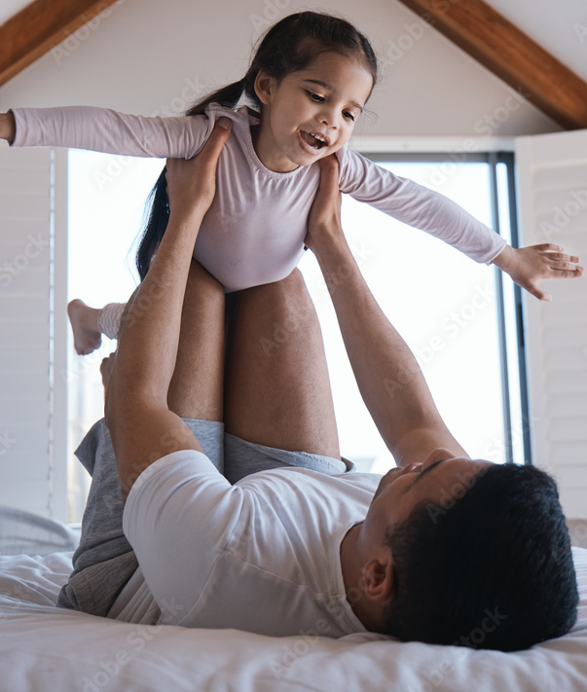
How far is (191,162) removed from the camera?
4.98 ft

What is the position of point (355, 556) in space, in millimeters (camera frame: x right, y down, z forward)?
(66, 224, 876)

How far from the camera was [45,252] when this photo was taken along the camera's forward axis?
10.3 ft

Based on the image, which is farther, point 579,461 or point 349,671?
point 579,461

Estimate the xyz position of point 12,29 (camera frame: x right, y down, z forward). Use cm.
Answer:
(-107, -121, 309)

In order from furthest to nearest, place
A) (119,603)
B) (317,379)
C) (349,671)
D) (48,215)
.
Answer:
1. (48,215)
2. (317,379)
3. (119,603)
4. (349,671)

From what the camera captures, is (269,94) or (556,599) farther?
(269,94)

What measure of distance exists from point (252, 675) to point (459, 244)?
129 cm

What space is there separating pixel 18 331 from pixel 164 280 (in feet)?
6.59

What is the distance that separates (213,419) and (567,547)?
73 centimetres

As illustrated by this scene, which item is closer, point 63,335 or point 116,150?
point 116,150

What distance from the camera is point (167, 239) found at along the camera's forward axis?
1.34 m

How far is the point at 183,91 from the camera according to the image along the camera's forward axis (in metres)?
3.42

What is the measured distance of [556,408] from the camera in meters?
3.25

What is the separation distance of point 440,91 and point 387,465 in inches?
65.3

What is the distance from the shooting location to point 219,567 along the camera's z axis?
0.83 meters

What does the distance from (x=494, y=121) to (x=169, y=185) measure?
2.45 m

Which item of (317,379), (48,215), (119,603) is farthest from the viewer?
(48,215)

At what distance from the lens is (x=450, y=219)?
1763mm

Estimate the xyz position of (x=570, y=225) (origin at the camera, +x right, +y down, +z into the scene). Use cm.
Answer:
(112, -49, 329)

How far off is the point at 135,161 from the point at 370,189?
2092 millimetres

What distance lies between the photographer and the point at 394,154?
3.64 m

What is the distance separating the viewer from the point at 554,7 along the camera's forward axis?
3137mm
